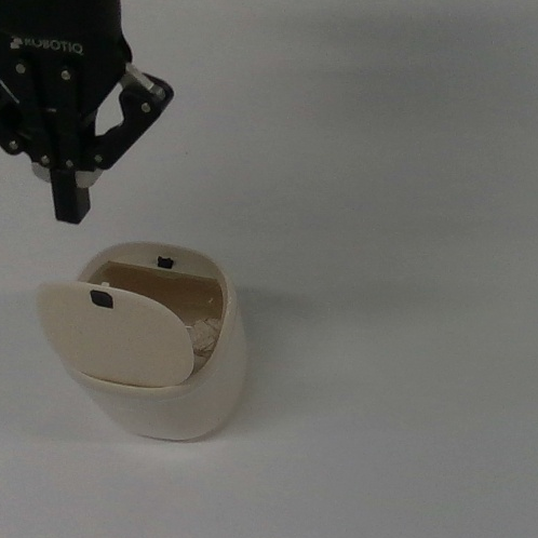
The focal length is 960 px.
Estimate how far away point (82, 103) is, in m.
0.54
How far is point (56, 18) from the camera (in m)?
0.49
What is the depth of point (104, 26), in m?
0.51
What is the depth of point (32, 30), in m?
0.49
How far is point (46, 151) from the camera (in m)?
0.56
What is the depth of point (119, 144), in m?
0.56
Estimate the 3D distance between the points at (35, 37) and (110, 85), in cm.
5.1
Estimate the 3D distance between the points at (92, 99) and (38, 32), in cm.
5.5
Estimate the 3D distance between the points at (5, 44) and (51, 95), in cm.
3.5
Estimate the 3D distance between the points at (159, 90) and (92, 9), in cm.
6.2
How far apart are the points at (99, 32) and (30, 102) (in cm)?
6.4
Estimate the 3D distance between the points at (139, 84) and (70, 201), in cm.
9.3
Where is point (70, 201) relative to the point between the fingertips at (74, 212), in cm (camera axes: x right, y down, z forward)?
0.4, -0.5, -1.8
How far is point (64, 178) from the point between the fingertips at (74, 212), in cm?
3.3
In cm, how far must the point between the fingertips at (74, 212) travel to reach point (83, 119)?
6.9
